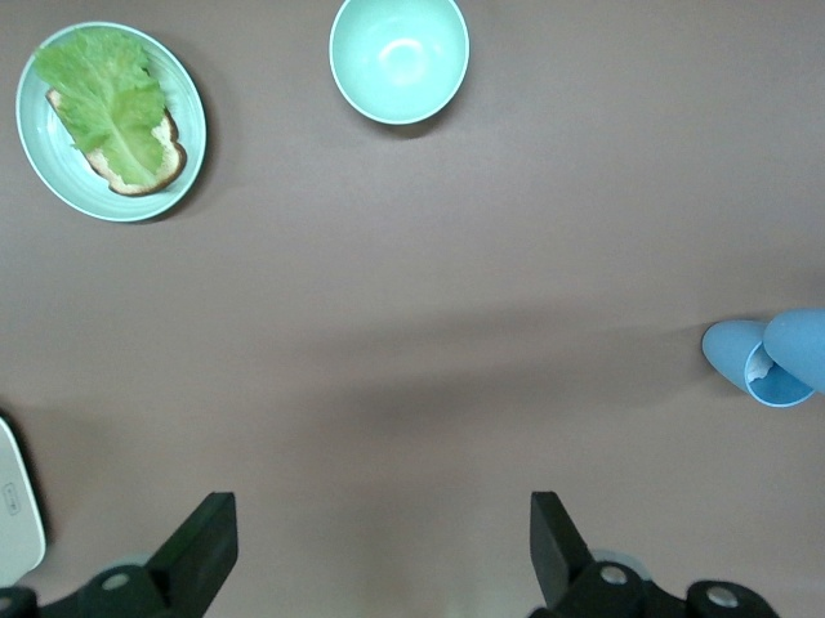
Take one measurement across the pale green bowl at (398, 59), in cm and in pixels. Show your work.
Actual size ≈ 13.5 cm
Edges: (329, 63), (468, 63)
Size in the image = 468 - 329 = 139 px
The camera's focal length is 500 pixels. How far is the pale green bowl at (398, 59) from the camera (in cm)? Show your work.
Distance from the camera = focal length · actual size / size in the image = 500 · 13.5 / 139 = 48.6 cm
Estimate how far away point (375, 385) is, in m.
0.60
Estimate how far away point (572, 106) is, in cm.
53.0
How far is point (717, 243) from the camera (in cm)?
55.5
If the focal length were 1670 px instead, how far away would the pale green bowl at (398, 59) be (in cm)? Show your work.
Distance from the camera = focal length · actual size / size in the image = 1670 · 13.5 / 139 = 162.2 cm
